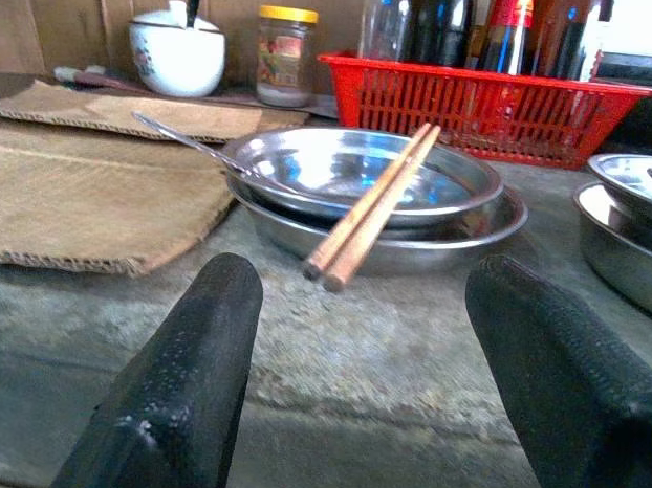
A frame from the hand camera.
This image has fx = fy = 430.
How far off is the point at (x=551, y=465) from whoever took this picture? 69 mm
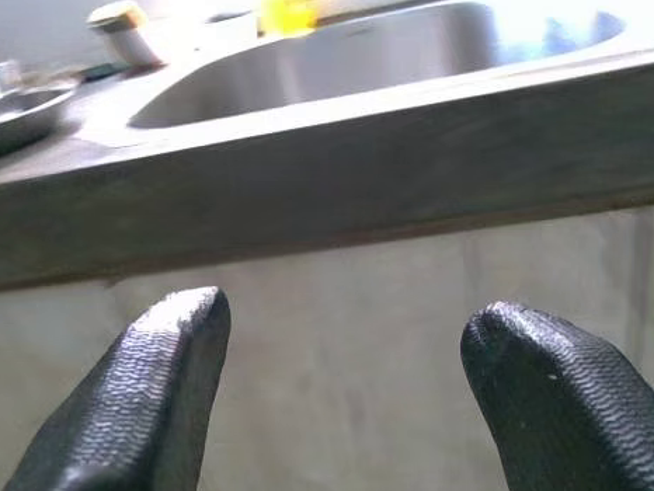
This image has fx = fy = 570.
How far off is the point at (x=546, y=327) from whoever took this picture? 83 mm
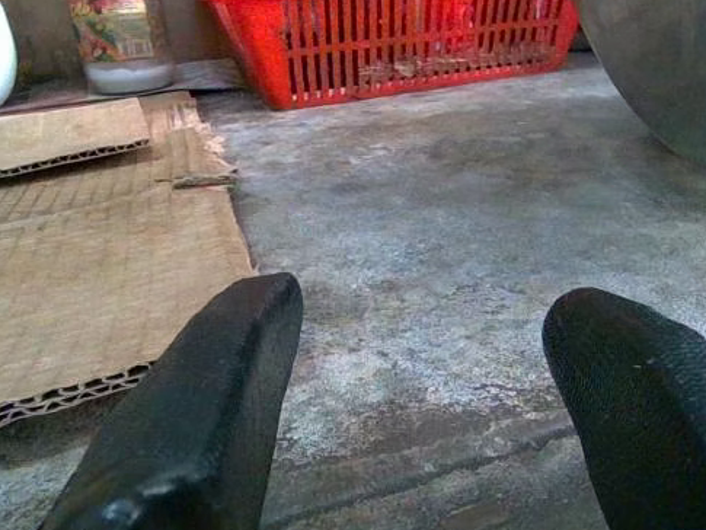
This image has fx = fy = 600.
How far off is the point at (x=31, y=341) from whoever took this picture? 153 mm
